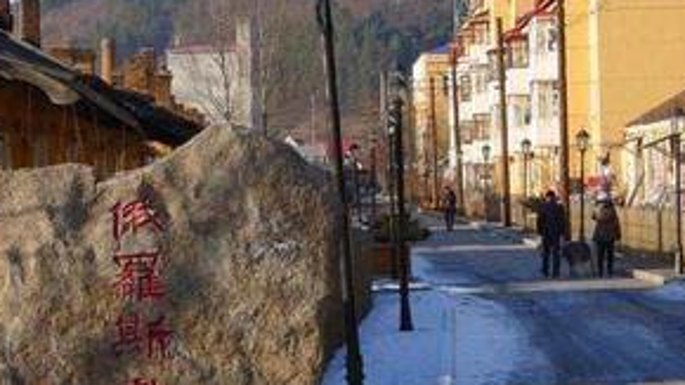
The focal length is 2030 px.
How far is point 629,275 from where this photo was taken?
4288cm

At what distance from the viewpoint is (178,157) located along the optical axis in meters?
12.8

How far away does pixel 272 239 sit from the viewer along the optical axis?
41.2ft

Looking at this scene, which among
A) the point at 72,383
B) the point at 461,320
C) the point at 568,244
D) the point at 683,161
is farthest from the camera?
the point at 683,161

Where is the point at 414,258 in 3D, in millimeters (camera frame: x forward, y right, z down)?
(54585, 1942, 1783)

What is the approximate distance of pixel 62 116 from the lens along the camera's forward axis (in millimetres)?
23511

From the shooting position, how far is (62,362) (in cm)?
1235

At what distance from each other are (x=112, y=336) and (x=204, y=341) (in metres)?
0.56

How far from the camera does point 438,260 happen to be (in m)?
53.2

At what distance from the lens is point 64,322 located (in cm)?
1238

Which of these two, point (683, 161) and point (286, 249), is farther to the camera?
point (683, 161)

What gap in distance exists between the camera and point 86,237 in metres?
12.5

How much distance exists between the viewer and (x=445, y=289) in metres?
38.5

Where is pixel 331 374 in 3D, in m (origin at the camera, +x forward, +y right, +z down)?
(22.18, -0.12, 1.99)

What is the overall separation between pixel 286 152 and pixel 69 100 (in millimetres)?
4957

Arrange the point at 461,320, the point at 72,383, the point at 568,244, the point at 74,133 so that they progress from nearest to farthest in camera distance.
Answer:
the point at 72,383 → the point at 74,133 → the point at 461,320 → the point at 568,244

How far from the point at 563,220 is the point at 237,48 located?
11.6 metres

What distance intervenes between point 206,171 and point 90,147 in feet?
44.7

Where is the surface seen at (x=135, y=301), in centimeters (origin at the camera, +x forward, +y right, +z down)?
(1244, -127, 67)

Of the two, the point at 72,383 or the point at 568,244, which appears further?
the point at 568,244

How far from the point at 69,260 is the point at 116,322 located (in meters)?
0.48

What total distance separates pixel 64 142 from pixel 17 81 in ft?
16.5

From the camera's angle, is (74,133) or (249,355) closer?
(249,355)
